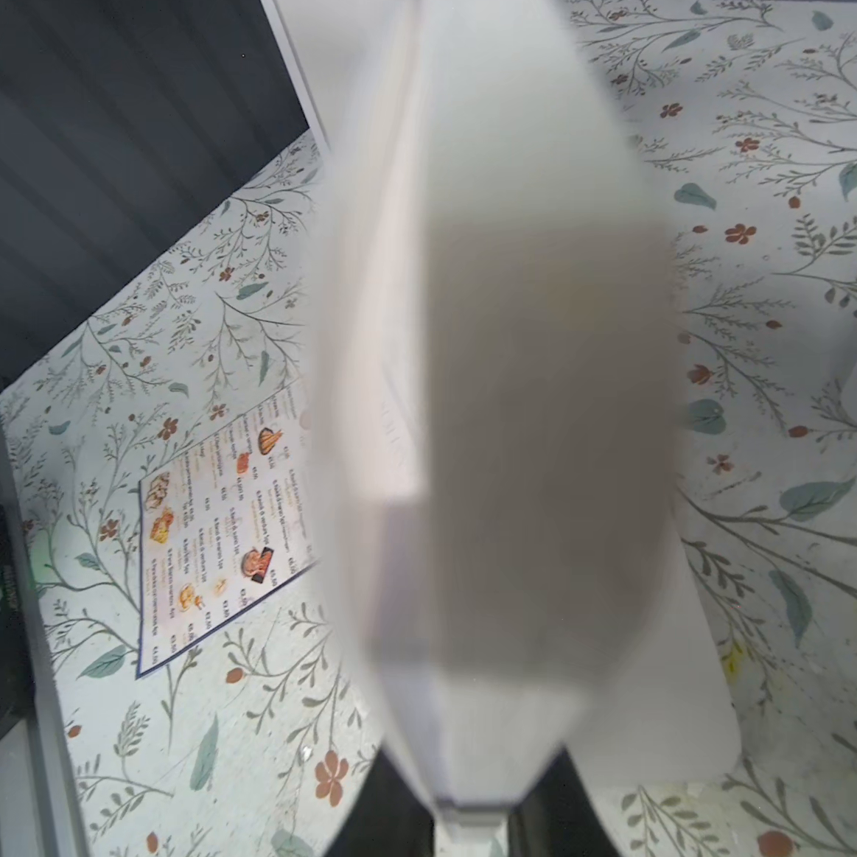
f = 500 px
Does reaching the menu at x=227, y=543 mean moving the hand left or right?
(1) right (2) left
(2)

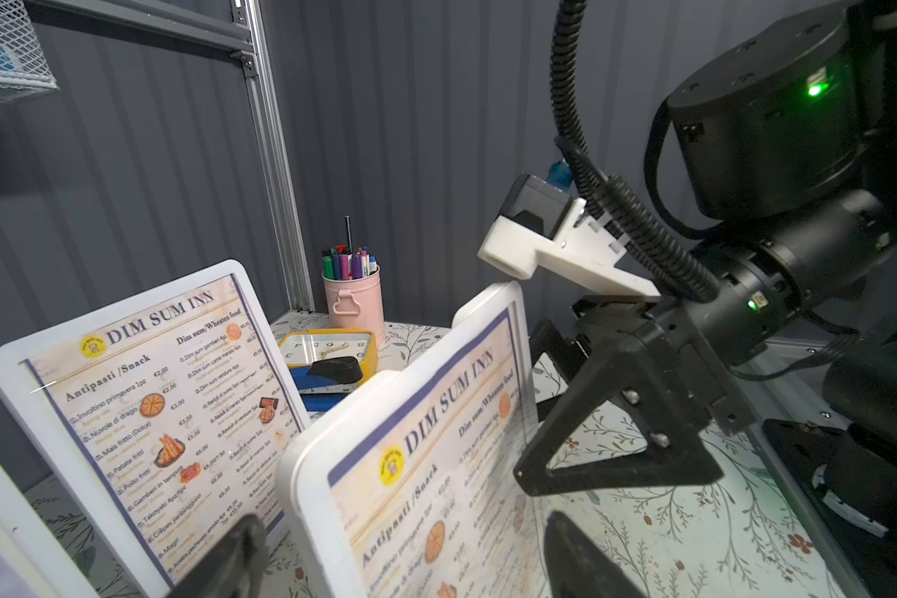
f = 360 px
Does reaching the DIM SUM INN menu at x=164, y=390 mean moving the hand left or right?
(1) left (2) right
(1)

